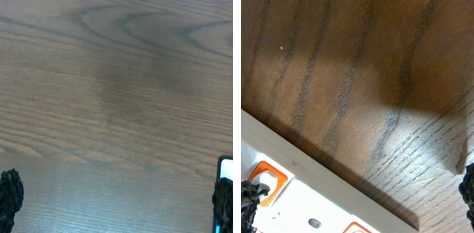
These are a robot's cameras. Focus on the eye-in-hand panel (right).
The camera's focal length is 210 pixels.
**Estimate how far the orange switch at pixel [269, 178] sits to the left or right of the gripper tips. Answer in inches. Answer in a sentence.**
Seen from the wrist camera, the orange switch at pixel [269, 178] is offset from the fingertips by 1.5 inches to the left.

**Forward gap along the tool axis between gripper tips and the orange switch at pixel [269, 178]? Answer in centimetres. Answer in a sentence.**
Moving straight along its axis, the tool tip reaches the level of the orange switch at pixel [269, 178] after 0.5 centimetres.

